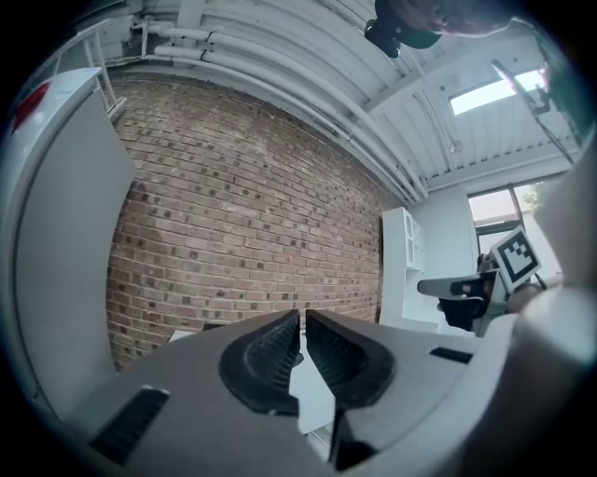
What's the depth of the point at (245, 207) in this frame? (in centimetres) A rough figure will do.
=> 79 centimetres.
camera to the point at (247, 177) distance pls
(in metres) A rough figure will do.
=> 0.81 metres.
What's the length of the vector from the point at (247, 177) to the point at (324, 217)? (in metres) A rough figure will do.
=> 0.64 metres.
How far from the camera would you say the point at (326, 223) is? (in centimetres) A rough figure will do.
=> 111 centimetres.
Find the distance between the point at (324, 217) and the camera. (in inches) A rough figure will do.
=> 44 inches.
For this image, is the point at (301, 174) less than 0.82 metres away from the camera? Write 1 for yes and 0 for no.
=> 0
